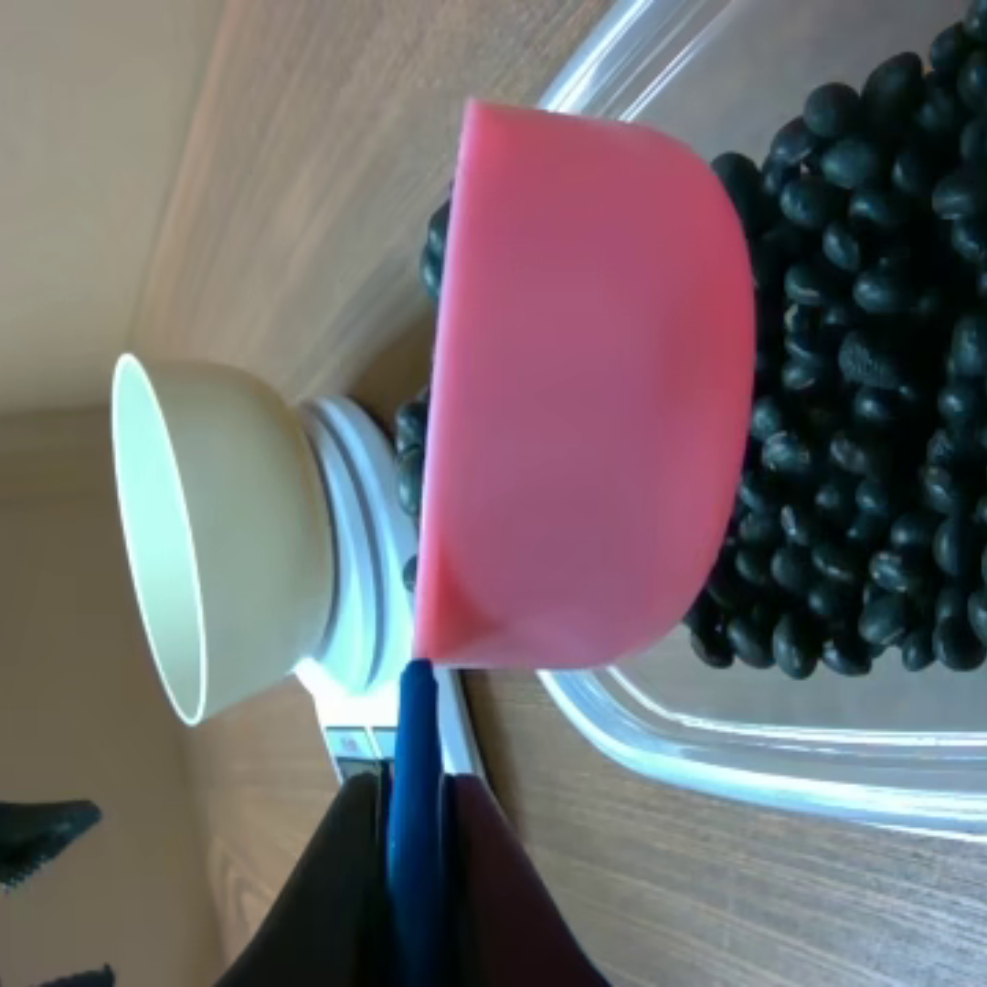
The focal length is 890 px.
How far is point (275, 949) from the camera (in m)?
0.06
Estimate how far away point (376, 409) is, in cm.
41.2
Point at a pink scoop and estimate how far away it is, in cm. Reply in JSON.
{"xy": [596, 346], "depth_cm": 10.2}
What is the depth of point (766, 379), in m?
0.16
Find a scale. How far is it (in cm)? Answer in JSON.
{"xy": [352, 670], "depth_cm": 39.2}
